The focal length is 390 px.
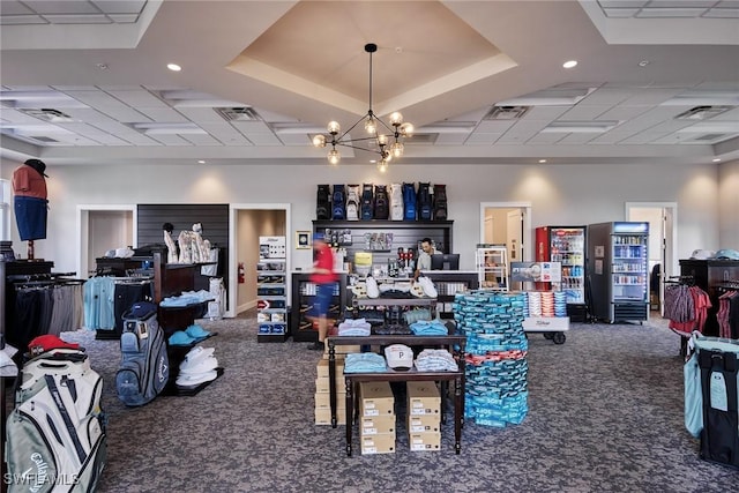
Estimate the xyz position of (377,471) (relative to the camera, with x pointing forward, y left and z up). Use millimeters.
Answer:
(2719, -52, -1554)

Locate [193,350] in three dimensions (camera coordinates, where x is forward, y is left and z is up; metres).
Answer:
(4.45, 1.99, -1.17)

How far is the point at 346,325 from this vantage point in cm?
329

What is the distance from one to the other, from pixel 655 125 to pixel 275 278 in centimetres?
687

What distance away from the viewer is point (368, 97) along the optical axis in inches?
215

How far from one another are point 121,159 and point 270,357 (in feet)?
18.4

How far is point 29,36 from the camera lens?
3.64 m

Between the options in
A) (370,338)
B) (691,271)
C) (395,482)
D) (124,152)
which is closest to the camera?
(395,482)

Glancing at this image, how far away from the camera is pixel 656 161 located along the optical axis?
8297 millimetres

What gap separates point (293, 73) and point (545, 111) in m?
3.72

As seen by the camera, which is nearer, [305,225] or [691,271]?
[691,271]

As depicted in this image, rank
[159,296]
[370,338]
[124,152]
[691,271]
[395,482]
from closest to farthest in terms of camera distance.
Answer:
1. [395,482]
2. [370,338]
3. [159,296]
4. [691,271]
5. [124,152]

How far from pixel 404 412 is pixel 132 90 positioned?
5146 millimetres

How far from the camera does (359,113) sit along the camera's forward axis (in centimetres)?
548

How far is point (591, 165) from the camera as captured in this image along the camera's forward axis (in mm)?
8672

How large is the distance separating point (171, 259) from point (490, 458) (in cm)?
667

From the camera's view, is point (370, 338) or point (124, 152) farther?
point (124, 152)

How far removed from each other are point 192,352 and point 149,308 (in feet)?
2.37

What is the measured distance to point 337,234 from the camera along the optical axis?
8.34 m

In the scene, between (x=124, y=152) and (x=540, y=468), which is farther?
(x=124, y=152)

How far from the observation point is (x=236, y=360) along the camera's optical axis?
5406 mm

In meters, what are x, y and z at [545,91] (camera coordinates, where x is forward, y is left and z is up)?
(5.25, -2.35, 2.06)

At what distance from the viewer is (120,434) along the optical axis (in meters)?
3.29
